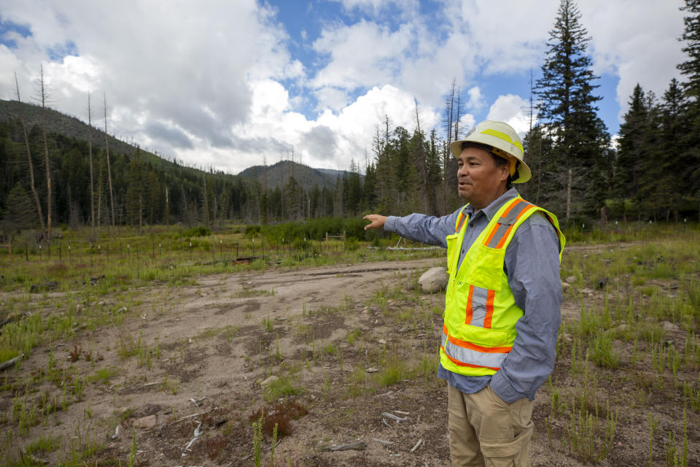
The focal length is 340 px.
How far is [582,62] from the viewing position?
26.8 meters

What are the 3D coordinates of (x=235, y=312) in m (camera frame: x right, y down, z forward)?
(-2.99, 2.07, 8.82)

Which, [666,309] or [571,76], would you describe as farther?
[571,76]

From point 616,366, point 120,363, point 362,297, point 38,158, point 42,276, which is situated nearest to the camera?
point 616,366

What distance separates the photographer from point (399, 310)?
26.8 ft

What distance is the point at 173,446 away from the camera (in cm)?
360

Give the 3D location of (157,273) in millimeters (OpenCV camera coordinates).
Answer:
(-8482, 1787, 14883)

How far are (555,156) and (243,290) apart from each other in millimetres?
26840

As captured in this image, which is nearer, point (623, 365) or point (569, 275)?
point (623, 365)

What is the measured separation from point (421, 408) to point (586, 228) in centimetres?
2528

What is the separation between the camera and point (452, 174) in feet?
90.4

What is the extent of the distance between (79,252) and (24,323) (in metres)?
21.4

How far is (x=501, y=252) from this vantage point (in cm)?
160

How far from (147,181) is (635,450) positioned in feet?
261

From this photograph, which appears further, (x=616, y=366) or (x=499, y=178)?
(x=616, y=366)

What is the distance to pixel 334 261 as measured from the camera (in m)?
18.2

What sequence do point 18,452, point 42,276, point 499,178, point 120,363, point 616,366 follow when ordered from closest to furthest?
point 499,178, point 18,452, point 616,366, point 120,363, point 42,276

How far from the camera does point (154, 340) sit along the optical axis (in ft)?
23.2

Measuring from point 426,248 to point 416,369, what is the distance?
16899 mm

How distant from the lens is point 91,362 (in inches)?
241

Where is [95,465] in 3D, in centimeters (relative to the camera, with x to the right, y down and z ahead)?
(-247, 224, 327)

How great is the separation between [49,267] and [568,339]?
905 inches

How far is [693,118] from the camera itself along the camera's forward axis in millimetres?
24953
